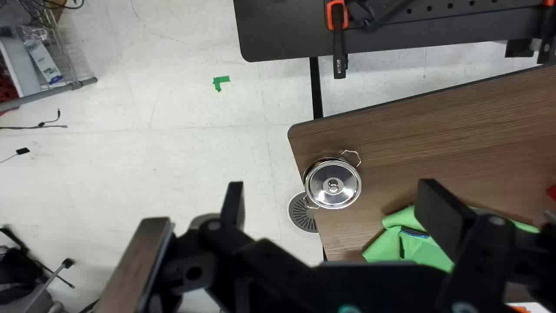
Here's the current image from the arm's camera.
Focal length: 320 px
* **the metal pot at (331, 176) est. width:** 10.3 centimetres
